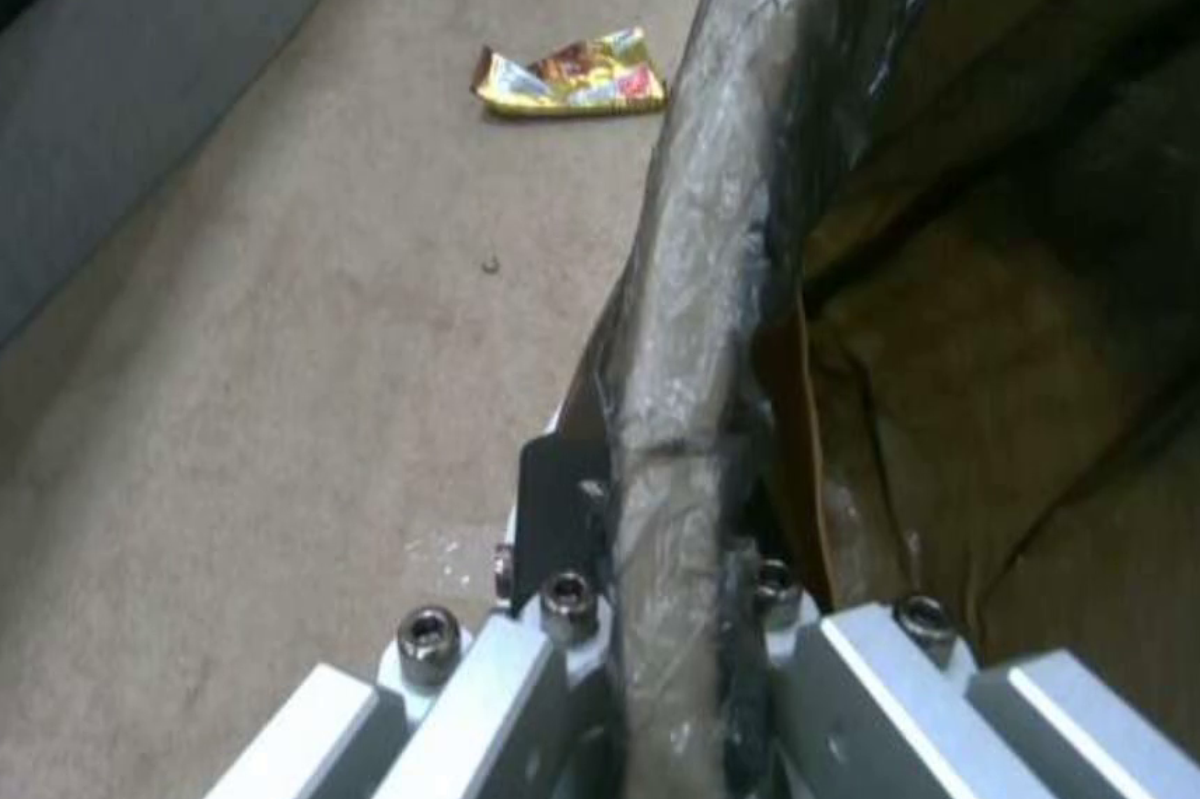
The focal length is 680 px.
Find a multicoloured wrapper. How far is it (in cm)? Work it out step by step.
Position in the image: (594, 76)
Opposite edges: (473, 91), (655, 67)
Apparent size = √((655 − 473)² + (91 − 67)²) = 184 px
Real size ≈ 19.0 cm
Distance = focal length × real size ÷ apparent size = 680 × 19.0 ÷ 184 = 70.2 cm
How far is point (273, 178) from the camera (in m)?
0.73
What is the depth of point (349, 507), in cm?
52.8
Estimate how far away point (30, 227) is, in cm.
63.6
